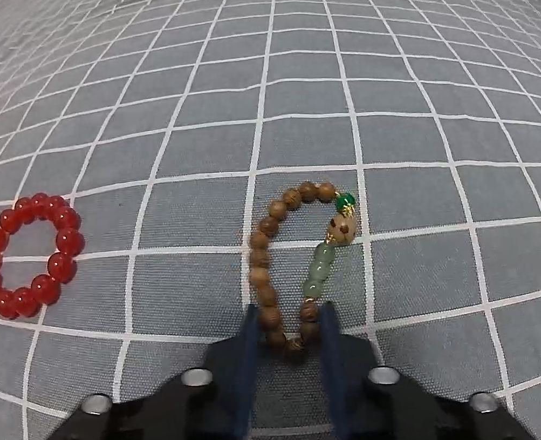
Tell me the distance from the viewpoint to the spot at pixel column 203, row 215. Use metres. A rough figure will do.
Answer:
0.14 metres.
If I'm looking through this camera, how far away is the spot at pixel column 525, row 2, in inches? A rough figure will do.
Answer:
13 inches.
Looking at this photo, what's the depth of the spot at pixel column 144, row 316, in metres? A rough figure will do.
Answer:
0.12 metres.
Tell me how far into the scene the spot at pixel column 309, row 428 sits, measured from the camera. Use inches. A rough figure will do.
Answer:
4 inches.
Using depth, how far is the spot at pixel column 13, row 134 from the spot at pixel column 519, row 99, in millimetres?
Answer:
386 millimetres.
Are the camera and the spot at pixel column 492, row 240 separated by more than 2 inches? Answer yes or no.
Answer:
Yes.
